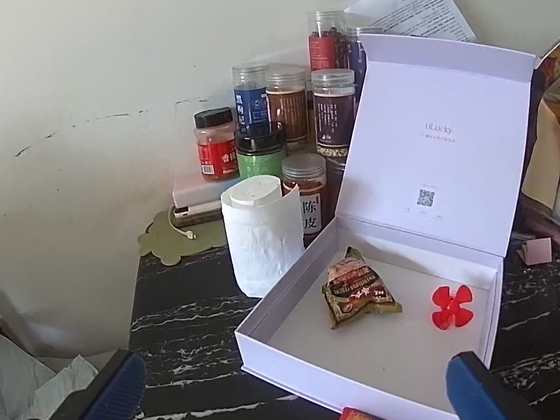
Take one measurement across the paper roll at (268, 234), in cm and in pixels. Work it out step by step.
Real size: about 8.6 cm
Opposite edges: (227, 242), (302, 229)
Size in pixels = sqrt((302 - 227)^2 + (242 - 229)^2) = 76 px
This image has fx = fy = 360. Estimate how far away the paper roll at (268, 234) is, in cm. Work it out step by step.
Depth = focal length * real size / size in pixels = 360 * 8.6 / 76 = 40.7 cm
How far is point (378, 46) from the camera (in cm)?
41.4
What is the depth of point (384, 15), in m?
0.503
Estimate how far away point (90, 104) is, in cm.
49.3
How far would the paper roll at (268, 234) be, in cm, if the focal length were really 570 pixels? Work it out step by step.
Depth = focal length * real size / size in pixels = 570 * 8.6 / 76 = 64.5 cm
